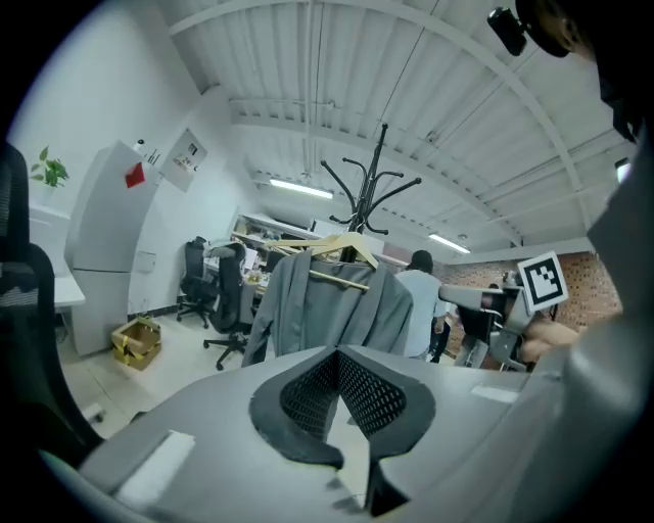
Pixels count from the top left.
As far as I can tell, the garment located at (317, 305) is 45 cm from the camera.
The depth of the point at (453, 296) is 20 cm.
The point at (432, 136) and the point at (233, 279) sit about 243 cm from each other.
Checking the point at (400, 304) against the point at (362, 143), the one with less depth is the point at (400, 304).
